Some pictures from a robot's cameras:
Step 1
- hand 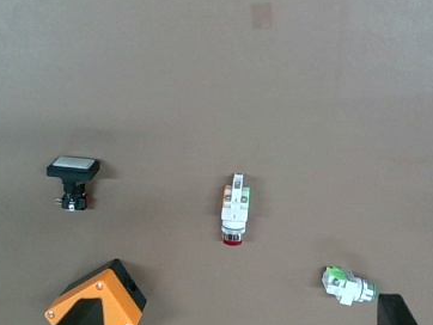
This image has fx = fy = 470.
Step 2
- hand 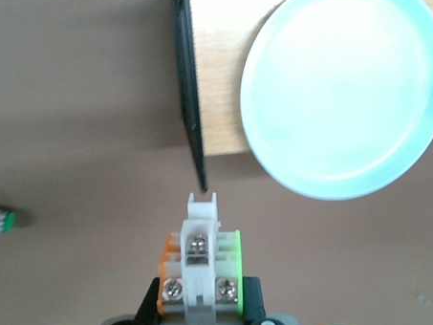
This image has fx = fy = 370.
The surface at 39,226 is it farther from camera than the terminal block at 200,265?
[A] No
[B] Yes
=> B
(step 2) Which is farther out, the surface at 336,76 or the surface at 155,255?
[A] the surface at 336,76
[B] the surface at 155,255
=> B
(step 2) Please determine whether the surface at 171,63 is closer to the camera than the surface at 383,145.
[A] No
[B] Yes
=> A
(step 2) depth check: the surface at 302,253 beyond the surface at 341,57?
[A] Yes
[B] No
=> A
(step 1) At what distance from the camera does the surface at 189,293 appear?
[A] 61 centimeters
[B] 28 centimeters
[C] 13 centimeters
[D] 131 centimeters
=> A
